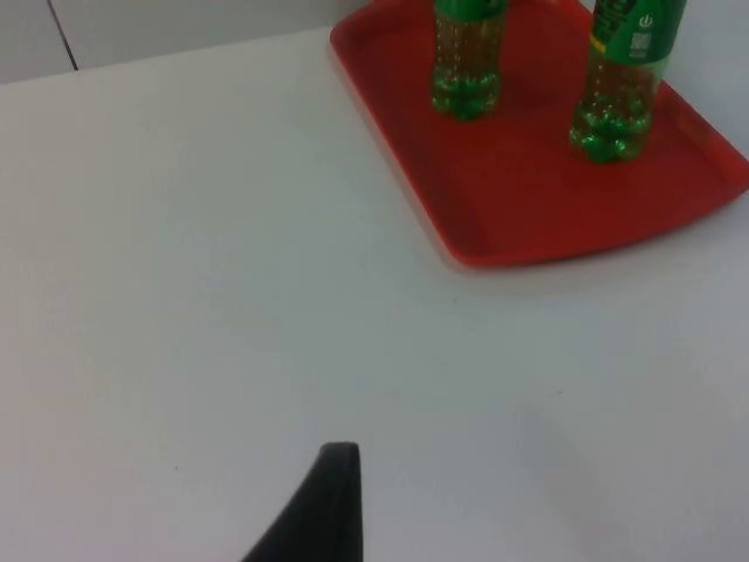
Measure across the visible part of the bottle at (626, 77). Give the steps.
Physical size ~ 5.3 cm
Edge pixels: (588, 68), (658, 85)
Size in the image = sqrt((658 - 588)**2 + (85 - 68)**2) = 72 px
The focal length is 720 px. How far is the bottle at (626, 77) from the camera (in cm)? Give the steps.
Distance from the camera = focal length * physical size / size in the image = 720 * 5.3 / 72 = 53.0 cm
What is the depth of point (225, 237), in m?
0.547
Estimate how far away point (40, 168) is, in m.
0.602
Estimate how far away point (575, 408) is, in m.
0.447
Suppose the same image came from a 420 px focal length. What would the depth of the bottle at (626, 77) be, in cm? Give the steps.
Distance from the camera = focal length * physical size / size in the image = 420 * 5.3 / 72 = 30.9 cm
